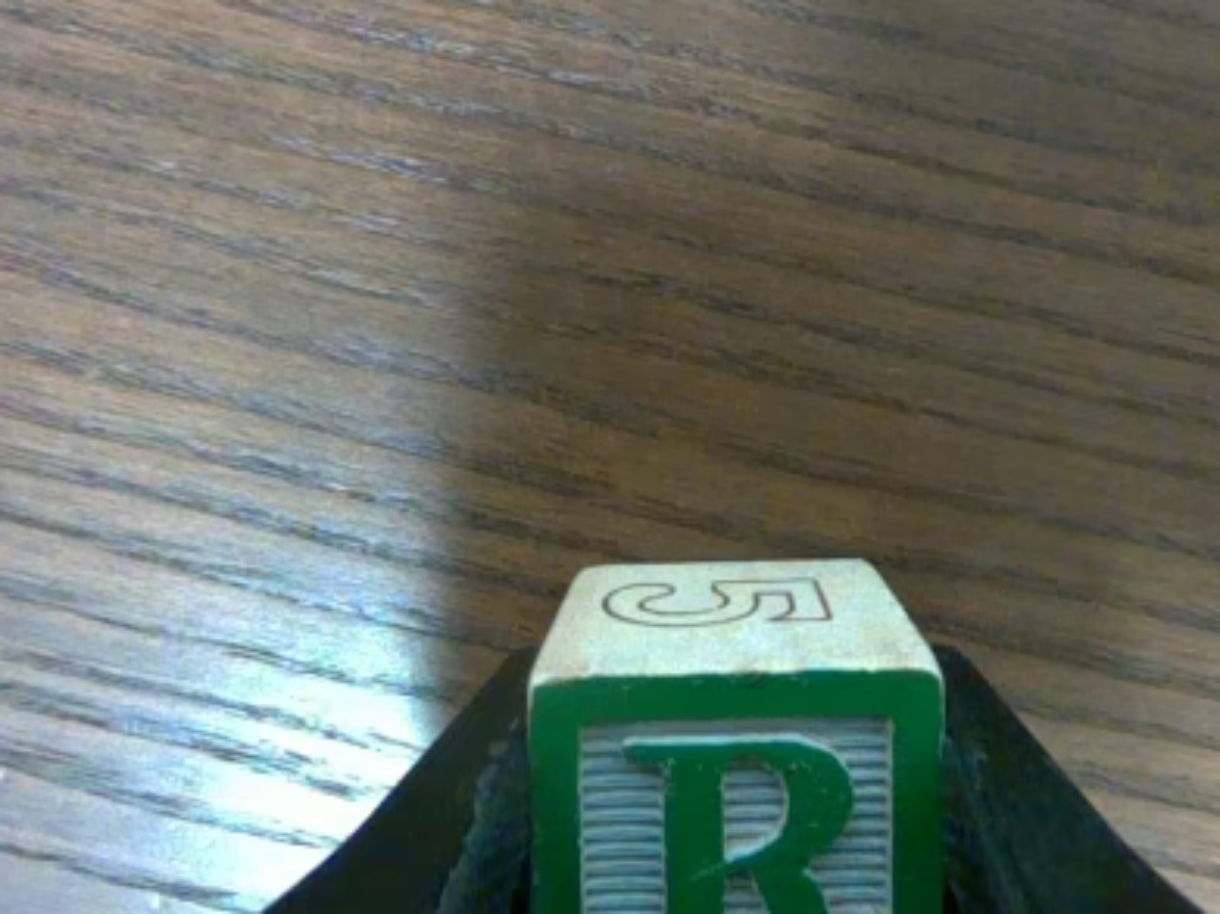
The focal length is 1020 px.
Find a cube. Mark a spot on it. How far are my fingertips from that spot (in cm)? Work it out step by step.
Where the fingertips would meet: at (705, 711), depth ~ 9.5 cm
Cube: at (731, 681), depth ~ 7.2 cm
Forward = object depth - fingertip depth = 7.2 - 9.5 = -2.3 cm
Right of the fingertips ~ 0.2 cm
Down from the fingertips ~ -1.0 cm
Distance = sqrt(forward**2 + right**2 + down**2) = sqrt((-2.3)**2 + 0.2**2 + (-1.0)**2) = 2.5 cm
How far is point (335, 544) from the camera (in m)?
0.101
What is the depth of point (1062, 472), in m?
0.104
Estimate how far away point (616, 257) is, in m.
0.101
